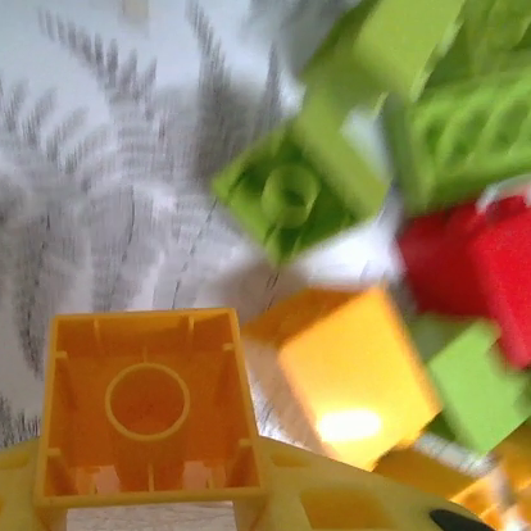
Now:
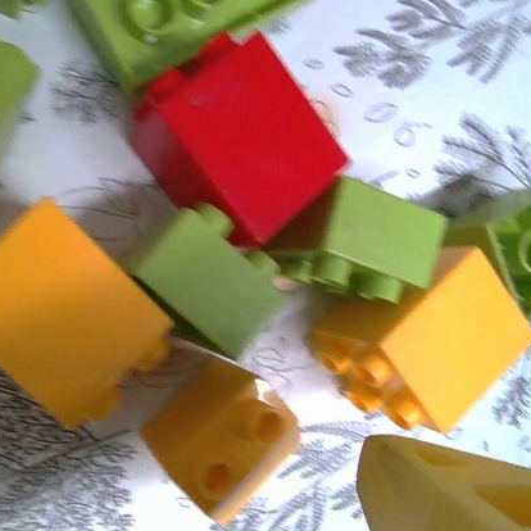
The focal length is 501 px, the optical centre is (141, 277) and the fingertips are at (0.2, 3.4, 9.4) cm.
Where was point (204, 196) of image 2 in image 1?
[475, 315]
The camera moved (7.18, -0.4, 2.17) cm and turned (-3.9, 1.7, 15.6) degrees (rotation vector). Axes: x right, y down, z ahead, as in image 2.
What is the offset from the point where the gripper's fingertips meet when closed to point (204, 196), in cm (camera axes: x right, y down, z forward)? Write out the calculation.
Match in image 1: (475, 315)
Lens distortion: small
With the camera's turn undone = (475, 315) rotated by (3.9, -1.7, -15.6) degrees = (449, 193)
Disparity in x = 449 - 204 = 245 px
Pixels from centre = 449 - 141 = 308 px
Depth = (focal length * move right - pixels from centre * move ahead) / disparity = (501 * 7.18 - 308 * 2.17) / 245 = (3597.18 - 668.36) / 245 = 2928.82 / 245 = 12.0 cm
Right of the camera = (x - centre x) * depth / focal length = (204 - 141) * 12.0 / 501 = 1.5 cm
Down from the camera = (y - centre y) * depth / focal length = (196 - 277) * 12.0 / 501 = -1.9 cm
Offset = (right, down, depth) - fingertips = (1.5, -1.9, 12.0) - (0.2, 3.4, 9.4) = (1.3, -5.3, 2.6) cm
If I closed now, would that point be between the fingertips? no
